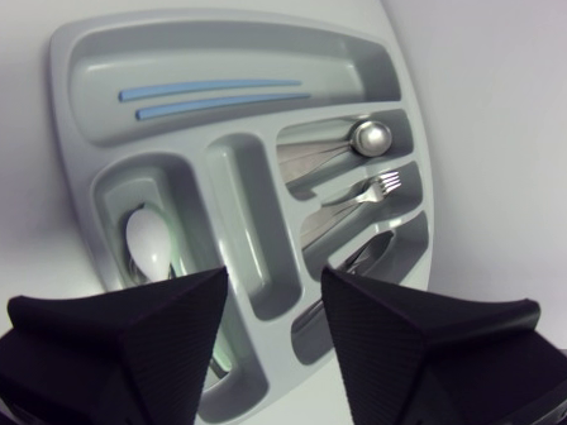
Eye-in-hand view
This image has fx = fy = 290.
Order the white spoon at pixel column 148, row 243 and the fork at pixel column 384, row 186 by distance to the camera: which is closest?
white spoon
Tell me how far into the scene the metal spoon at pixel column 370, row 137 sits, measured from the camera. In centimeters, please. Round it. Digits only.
32
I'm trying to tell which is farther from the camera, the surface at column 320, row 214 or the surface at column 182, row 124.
surface at column 320, row 214
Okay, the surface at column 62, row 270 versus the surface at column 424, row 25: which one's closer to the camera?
surface at column 62, row 270
